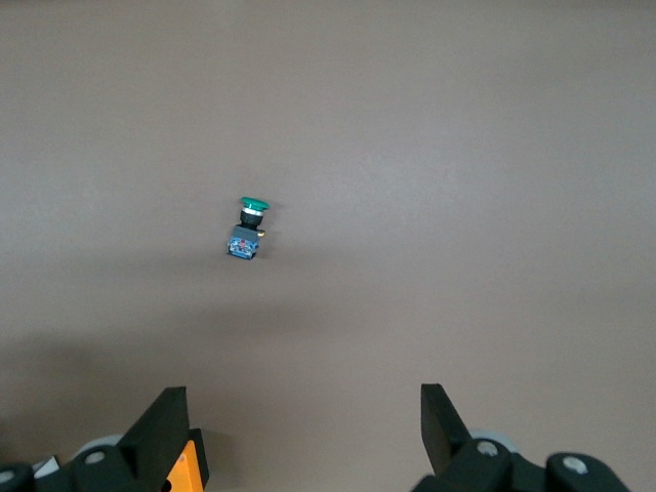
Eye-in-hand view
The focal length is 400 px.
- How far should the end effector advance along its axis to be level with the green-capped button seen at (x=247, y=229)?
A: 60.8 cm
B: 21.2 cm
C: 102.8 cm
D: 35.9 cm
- D
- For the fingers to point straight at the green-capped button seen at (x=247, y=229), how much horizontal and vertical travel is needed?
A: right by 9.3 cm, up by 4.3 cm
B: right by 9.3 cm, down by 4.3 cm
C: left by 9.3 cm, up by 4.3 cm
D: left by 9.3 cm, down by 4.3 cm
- C
